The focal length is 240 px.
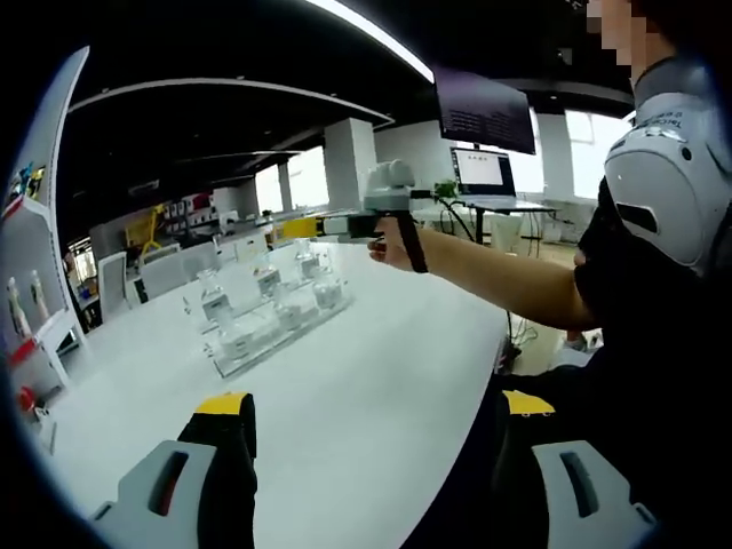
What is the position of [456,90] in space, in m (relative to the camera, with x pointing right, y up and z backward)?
(0.338, 0.762, -0.718)

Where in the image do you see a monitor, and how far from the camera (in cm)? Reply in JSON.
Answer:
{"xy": [483, 172], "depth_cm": 94.9}

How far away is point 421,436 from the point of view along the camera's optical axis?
212 millimetres

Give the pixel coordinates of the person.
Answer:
(651, 275)

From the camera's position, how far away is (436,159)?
4.63 m

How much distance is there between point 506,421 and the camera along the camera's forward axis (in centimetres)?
7.4

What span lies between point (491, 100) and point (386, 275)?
94.0 cm

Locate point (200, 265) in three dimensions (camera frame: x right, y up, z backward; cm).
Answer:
(-88.1, 6.6, -100.4)

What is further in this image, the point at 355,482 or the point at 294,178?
the point at 294,178

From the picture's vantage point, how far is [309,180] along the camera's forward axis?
5642 mm

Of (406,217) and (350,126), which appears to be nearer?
(406,217)

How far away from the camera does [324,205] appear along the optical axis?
18.446 feet

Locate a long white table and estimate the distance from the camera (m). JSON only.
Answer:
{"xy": [378, 378], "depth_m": 0.310}

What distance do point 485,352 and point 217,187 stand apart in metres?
7.47

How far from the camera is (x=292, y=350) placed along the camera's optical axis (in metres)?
0.39

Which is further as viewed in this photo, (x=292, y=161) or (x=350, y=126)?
(x=292, y=161)

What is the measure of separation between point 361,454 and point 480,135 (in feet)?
3.55

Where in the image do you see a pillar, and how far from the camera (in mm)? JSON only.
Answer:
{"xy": [349, 160], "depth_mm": 4237}

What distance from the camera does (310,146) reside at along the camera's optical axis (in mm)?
5294

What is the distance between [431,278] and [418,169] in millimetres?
4989

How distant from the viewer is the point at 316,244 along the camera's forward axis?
1.31 meters
